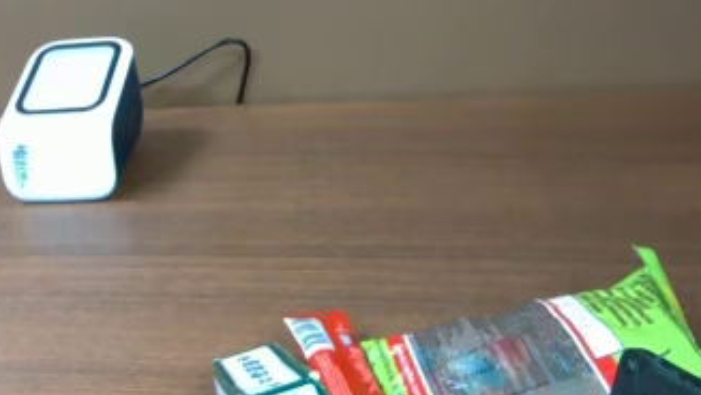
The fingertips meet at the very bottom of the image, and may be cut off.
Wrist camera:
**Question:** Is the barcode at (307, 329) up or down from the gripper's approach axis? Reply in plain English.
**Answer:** You'd move down.

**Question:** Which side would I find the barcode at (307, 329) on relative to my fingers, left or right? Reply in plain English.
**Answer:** The barcode at (307, 329)? right.

